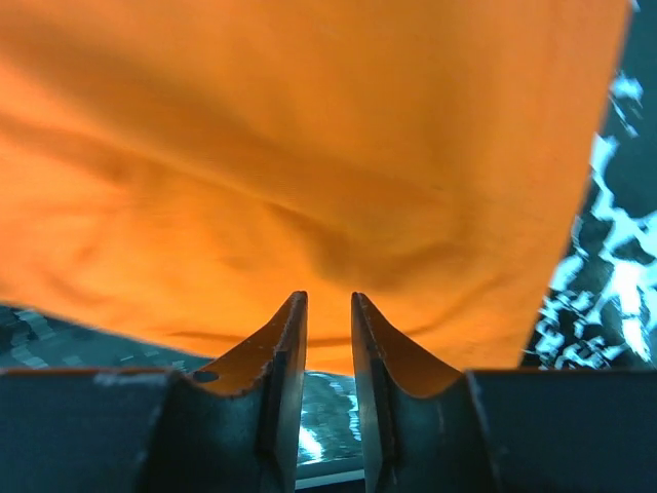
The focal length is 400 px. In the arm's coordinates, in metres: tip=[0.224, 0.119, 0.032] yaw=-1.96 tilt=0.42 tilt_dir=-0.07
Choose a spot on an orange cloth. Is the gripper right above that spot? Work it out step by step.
Orange cloth: at (210, 158)
Spot straight below the gripper: (335, 275)
Offset right in the image ≈ -0.044 m
Offset up in the image ≈ 0.050 m
Image right, in the arm's axes = (cos(yaw), sin(yaw)) = (cos(-1.96), sin(-1.96)) = (-0.379, -0.925)
Image up, in the arm's axes = (-sin(yaw), cos(yaw)) = (0.925, -0.379)
Move = offset right · image right + offset up · image up = -0.044 · (-0.379, -0.925) + 0.050 · (0.925, -0.379) = (0.063, 0.022) m
Target = tip + move = (0.224, 0.119) + (0.063, 0.022) = (0.287, 0.141) m
Length of the move = √(0.063² + 0.022²) = 0.067 m
Lined up (within 0.02 m)? 0.067 ≥ 0.02, so no
